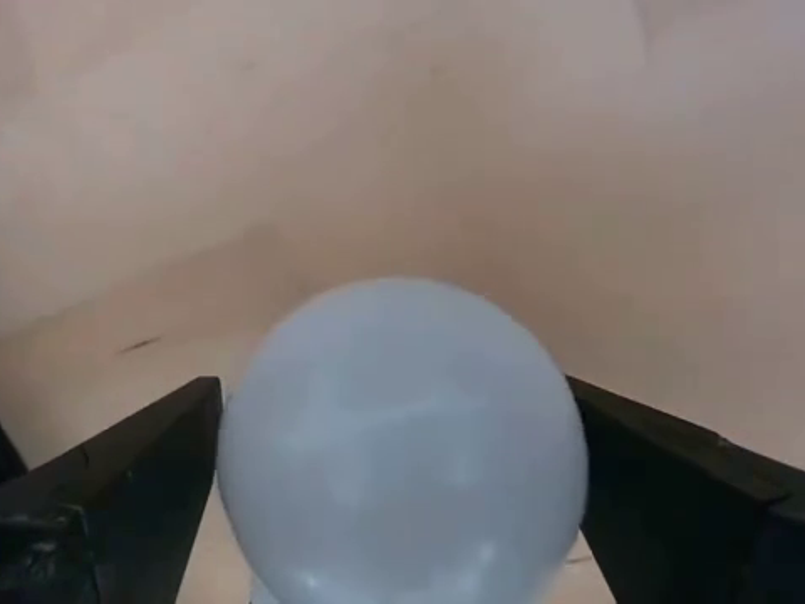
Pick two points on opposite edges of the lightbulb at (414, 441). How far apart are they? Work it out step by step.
True size: about 5.4 cm
Edge pixels: (220, 441), (582, 441)
Apparent size = 582 - 220 = 362 px
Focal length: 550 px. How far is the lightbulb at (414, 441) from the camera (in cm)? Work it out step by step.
Distance from the camera = focal length * true size / apparent size = 550 * 5.4 / 362 = 8.2 cm
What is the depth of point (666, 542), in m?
0.069
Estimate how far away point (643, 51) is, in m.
0.074
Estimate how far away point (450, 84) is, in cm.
8.0
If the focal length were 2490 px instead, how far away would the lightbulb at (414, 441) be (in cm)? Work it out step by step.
Distance from the camera = focal length * true size / apparent size = 2490 * 5.4 / 362 = 37.1 cm
